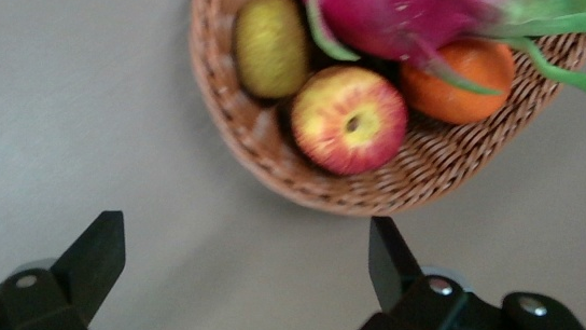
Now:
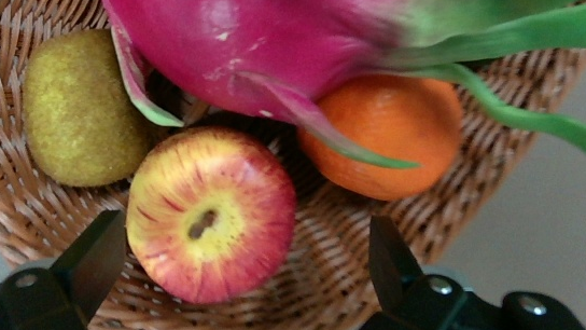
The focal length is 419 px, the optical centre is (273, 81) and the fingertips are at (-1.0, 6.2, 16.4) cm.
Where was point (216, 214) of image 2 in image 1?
[358, 119]
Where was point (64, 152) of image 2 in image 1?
[270, 71]
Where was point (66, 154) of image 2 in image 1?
[271, 73]
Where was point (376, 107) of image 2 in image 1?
[468, 59]
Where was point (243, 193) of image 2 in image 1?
[382, 106]
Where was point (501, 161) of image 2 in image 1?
[533, 105]
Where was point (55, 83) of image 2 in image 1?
[268, 26]
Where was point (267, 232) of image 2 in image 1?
[393, 132]
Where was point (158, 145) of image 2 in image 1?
[316, 75]
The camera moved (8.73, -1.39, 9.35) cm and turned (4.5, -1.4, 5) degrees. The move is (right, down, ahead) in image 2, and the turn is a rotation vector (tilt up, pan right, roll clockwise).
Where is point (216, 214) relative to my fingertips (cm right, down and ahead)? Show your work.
In image 1: (358, 119)
Lens distortion: small
With the camera's turn undone = (358, 119) rotated by (-4.5, 1.4, -5) degrees = (374, 145)
Disparity in x = 374 − 216 = 158 px
Pixels from centre = 374 − 273 = 101 px
Depth = (focal length × move right − pixels from centre × move ahead) ÷ disparity = (419 × 8.73 − 101 × 9.35) ÷ 158 = (3657.87 − 944.35) ÷ 158 = 2713.52 ÷ 158 = 17.2 cm
Right of the camera = (x − centre x) × depth ÷ focal length = (216 − 273) × 17.2 ÷ 419 = -2.3 cm
Down from the camera = (y − centre y) × depth ÷ focal length = (214 − 81) × 17.2 ÷ 419 = 5.5 cm
Offset = (right, down, depth) − fingertips = (-2.3, 5.5, 17.2) − (-1.0, 6.2, 16.4) = (-1.3, -0.7, 0.8) cm
Is that point where the fingertips would close? maybe
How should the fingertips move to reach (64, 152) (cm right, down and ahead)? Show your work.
In image 1: (270, 71)
Lens distortion: small
With the camera's turn undone = (270, 71) rotated by (-4.5, 1.4, -5) degrees = (281, 104)
Disparity in x = 281 − 64 = 217 px
Pixels from centre = 281 − 273 = 8 px
Depth = (focal length × move right − pixels from centre × move ahead) ÷ disparity = (419 × 8.73 − 8 × 9.35) ÷ 217 = (3657.87 − 74.8) ÷ 217 = 3583.07 ÷ 217 = 16.5 cm
Right of the camera = (x − centre x) × depth ÷ focal length = (64 − 273) × 16.5 ÷ 419 = -8.2 cm
Down from the camera = (y − centre y) × depth ÷ focal length = (152 − 81) × 16.5 ÷ 419 = 2.8 cm
Offset = (right, down, depth) − fingertips = (-8.2, 2.8, 16.5) − (-1.0, 6.2, 16.4) = (-7.2, -3.4, 0.1) cm
Is that point where the fingertips would close? no
